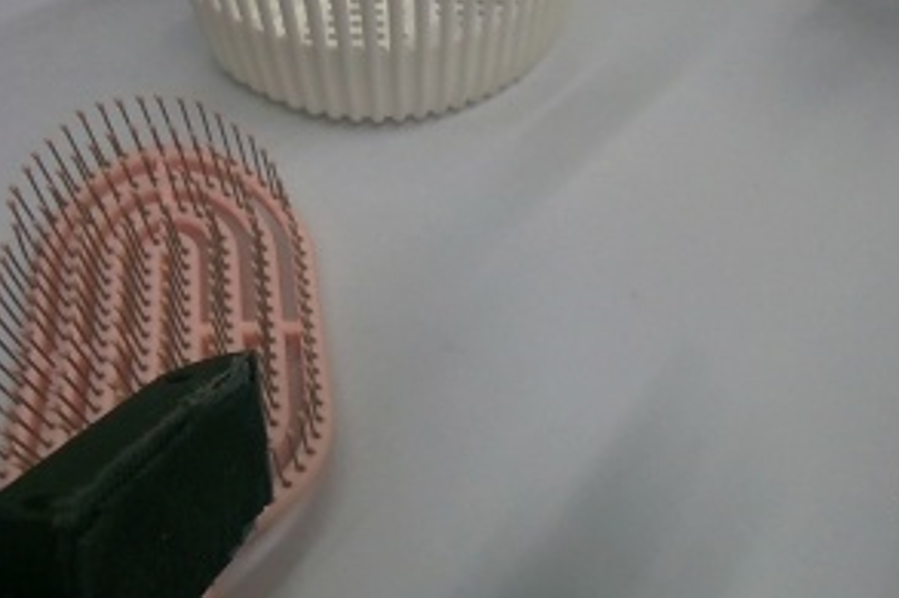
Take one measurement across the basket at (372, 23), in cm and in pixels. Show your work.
Physical size ~ 11.7 cm
Opposite edges: (210, 42), (550, 42)
Size in the image = 550 - 210 = 340 px
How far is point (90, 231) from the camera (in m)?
0.18
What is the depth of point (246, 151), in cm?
22.0
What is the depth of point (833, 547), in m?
0.17
